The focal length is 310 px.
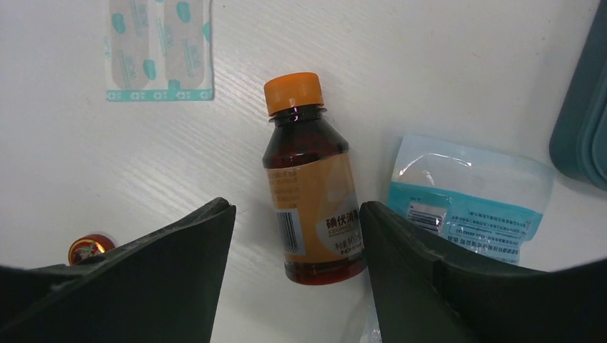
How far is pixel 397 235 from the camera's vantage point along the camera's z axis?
0.098m

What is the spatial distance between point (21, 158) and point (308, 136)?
0.589 ft

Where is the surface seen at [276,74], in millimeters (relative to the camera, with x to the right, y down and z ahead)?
(-14, -55, 178)

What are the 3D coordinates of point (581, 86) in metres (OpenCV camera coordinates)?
(0.150, -0.045, 0.163)

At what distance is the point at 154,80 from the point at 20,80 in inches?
3.20

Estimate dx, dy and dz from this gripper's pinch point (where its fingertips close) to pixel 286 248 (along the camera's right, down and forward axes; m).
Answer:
(-0.005, 0.020, 0.001)

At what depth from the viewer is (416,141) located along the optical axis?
0.171 metres

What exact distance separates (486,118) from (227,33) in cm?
15.7

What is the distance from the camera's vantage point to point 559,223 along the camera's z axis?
18.0cm

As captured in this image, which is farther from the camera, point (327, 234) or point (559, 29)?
point (559, 29)

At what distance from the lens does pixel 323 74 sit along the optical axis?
0.177 metres

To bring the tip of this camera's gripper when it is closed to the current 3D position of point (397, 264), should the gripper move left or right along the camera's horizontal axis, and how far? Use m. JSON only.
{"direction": "right", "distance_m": 0.033}

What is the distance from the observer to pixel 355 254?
5.76 inches

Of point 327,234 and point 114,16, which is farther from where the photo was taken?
point 114,16

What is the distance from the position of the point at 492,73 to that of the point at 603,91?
0.049 meters

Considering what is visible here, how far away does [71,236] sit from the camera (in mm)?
189

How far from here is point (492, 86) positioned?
17.5 centimetres

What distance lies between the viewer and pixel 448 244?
92 mm

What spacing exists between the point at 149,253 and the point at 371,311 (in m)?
0.148

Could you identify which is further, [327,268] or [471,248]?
[471,248]

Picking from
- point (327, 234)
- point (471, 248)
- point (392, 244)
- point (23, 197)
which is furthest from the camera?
point (23, 197)

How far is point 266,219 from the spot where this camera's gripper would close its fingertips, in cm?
4.2

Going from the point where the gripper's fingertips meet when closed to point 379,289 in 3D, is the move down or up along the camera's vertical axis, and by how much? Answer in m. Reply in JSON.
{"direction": "down", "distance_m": 0.028}

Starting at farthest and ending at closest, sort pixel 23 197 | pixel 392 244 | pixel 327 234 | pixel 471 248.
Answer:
pixel 23 197 > pixel 471 248 > pixel 327 234 > pixel 392 244

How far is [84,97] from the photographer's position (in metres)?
0.182

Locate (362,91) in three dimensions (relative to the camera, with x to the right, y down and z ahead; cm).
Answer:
(3.5, -4.5, 17.7)

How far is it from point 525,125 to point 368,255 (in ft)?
0.412
